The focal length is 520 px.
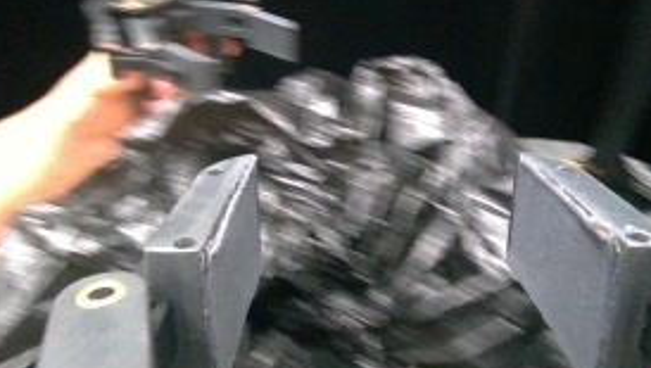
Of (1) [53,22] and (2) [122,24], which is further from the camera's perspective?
(1) [53,22]

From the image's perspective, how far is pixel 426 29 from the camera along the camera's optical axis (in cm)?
134.6

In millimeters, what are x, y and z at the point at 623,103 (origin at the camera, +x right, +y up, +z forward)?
(912, 247, 1537)

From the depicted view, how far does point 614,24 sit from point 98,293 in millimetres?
1731

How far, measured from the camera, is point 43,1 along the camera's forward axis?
1143 millimetres

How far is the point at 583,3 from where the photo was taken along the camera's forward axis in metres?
1.42

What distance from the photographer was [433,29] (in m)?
1.35

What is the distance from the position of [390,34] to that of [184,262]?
133.4 centimetres

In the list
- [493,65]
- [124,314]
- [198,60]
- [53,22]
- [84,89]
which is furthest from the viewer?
[493,65]

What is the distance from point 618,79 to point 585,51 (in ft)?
0.44

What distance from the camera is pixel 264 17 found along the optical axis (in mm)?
344

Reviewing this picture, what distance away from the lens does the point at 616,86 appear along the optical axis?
1535 mm

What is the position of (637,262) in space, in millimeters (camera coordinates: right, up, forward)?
(42, -11, 69)

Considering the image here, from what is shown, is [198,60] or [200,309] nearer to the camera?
[200,309]

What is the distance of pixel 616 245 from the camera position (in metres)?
0.07

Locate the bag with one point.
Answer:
(395, 143)

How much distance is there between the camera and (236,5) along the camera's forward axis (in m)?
0.35

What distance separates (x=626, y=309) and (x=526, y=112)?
164.7cm
